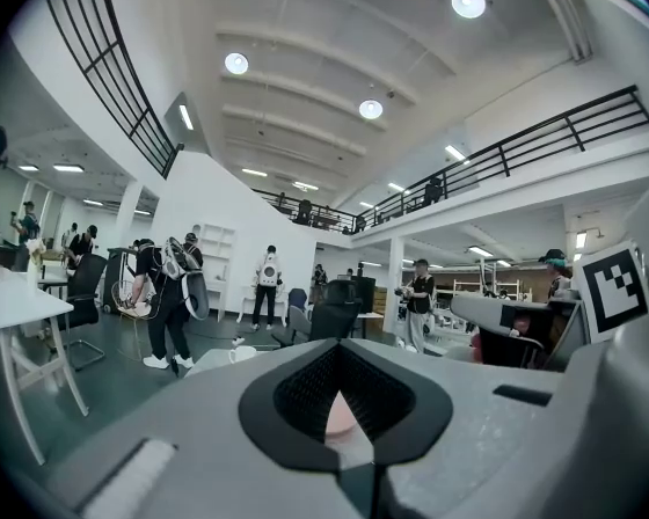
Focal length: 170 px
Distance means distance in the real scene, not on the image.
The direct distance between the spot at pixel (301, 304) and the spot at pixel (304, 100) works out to 564 centimeters.
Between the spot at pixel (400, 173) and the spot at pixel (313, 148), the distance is 340 centimeters.
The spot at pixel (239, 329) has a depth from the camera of 291 centimeters.
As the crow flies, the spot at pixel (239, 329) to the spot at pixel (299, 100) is 603 centimeters.
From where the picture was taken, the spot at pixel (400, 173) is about 568 centimeters away.
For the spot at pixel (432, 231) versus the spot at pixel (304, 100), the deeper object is the spot at pixel (304, 100).
